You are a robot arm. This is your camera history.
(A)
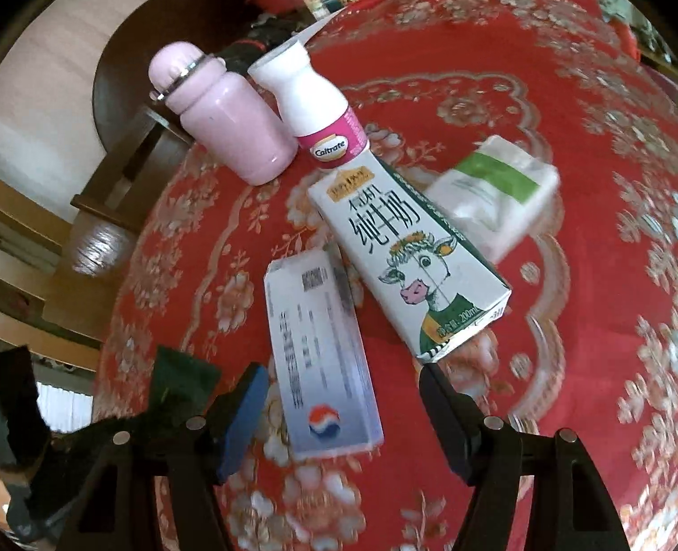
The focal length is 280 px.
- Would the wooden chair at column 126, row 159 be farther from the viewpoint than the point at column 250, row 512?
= Yes.
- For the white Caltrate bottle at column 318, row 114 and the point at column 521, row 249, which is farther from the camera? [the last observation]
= white Caltrate bottle at column 318, row 114
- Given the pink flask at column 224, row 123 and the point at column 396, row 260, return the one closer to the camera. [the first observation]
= point at column 396, row 260
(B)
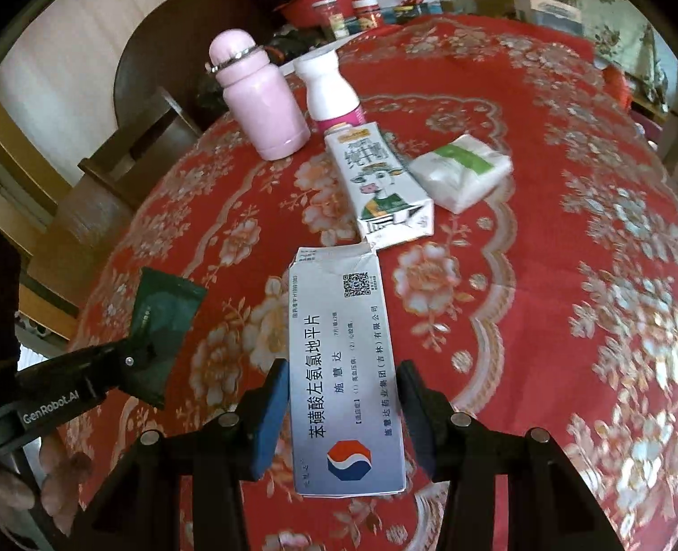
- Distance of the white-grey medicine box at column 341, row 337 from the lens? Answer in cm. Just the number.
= 11.4
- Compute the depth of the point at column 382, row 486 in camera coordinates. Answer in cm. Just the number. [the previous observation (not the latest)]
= 10.8
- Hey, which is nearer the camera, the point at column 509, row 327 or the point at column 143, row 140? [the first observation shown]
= point at column 509, row 327
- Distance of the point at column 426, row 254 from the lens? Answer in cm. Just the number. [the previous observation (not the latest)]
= 11.0
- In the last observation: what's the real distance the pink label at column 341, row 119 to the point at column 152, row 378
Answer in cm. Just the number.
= 25.3
